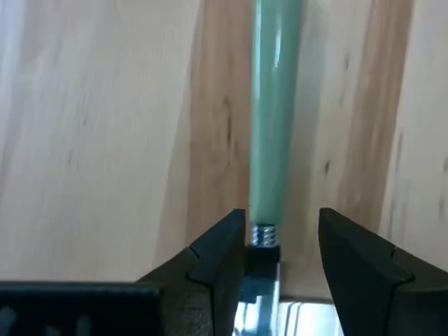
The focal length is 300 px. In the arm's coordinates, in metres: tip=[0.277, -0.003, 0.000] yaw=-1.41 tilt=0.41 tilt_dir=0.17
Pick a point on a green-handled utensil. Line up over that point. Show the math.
Green-handled utensil: at (270, 122)
Spot straight below the gripper: (286, 224)
Offset right in the image ≈ -0.006 m
Offset up in the image ≈ 0.035 m
Image right, in the arm's axes = (cos(yaw), sin(yaw)) = (cos(-1.41), sin(-1.41)) = (0.160, -0.987)
Image up, in the arm's axes = (-sin(yaw), cos(yaw)) = (0.987, 0.160)
Move = offset right · image right + offset up · image up = -0.006 · (0.160, -0.987) + 0.035 · (0.987, 0.160) = (0.034, 0.012) m
New position = tip + move = (0.277, -0.003) + (0.034, 0.012) = (0.311, 0.009) m
Length of the move = √(0.034² + 0.012²) = 0.036 m
Lined up to begin with (within 0.02 m)? 0.036 ≥ 0.02, so no
